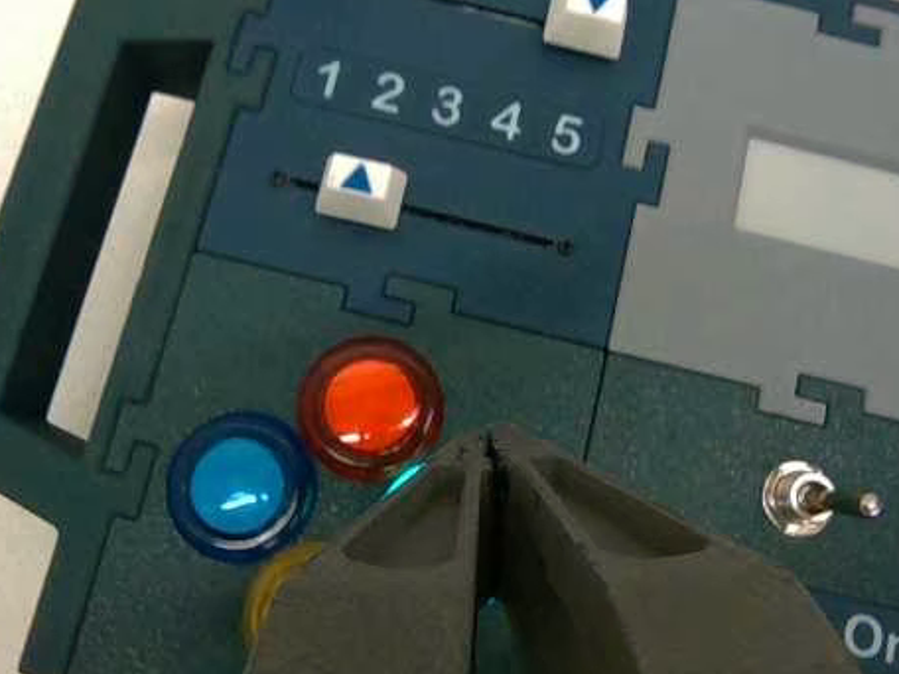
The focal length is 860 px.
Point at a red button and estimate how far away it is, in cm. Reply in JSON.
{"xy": [371, 404], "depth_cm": 18.8}
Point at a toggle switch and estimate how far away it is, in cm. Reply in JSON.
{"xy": [805, 501], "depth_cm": 19.1}
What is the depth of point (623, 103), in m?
0.212
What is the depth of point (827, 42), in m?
0.218
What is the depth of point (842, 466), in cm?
19.7
